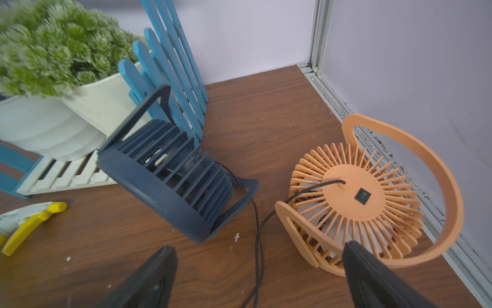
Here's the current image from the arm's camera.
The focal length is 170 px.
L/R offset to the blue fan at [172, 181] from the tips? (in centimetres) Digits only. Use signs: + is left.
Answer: 7.5
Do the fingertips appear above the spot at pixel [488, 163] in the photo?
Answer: no
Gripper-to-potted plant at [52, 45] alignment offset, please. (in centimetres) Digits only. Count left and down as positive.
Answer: 20.3, -10.2
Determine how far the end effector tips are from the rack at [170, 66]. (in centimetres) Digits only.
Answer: 25.8
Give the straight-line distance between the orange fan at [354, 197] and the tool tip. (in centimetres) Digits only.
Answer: 12.2
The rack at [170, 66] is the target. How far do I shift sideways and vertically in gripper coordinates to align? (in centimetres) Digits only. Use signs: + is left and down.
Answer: 12.3, -8.4
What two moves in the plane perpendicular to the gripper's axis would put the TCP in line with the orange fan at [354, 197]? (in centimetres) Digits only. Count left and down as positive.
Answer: -9.6, 2.2
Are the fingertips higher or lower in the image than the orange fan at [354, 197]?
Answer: lower
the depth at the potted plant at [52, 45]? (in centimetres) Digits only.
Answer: 17.1
